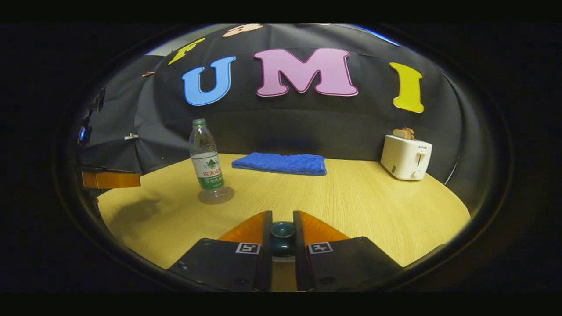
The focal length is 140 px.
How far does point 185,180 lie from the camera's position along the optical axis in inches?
16.67

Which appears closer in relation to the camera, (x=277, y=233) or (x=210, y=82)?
(x=277, y=233)

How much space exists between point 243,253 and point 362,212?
275 mm

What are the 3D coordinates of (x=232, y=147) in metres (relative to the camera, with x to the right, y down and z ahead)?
(-0.231, -0.143, 0.699)

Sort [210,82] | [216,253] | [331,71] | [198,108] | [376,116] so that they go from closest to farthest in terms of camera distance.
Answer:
[216,253] → [331,71] → [376,116] → [210,82] → [198,108]

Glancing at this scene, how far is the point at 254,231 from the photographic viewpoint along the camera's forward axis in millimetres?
101

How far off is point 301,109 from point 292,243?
1.744ft

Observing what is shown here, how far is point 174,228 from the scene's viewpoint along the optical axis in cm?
20.7

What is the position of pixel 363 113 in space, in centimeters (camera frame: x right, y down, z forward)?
(33.1, -25.5, 44.4)

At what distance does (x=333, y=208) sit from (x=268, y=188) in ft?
0.577

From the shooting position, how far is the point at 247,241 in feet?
0.281

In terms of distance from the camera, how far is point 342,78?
37.5 cm

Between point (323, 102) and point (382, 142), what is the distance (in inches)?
12.64

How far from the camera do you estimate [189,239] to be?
187 millimetres

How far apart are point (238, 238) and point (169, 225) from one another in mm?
238

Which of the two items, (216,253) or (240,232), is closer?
(216,253)

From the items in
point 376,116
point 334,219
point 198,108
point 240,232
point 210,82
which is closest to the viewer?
point 240,232

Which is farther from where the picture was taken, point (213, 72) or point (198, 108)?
point (198, 108)

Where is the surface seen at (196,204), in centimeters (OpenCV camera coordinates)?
(-19.2, 8.7, 29.4)

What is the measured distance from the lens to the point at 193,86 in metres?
0.497

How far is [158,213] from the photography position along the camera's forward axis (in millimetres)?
239

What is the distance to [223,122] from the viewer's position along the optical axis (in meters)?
0.612

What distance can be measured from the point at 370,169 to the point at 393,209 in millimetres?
277
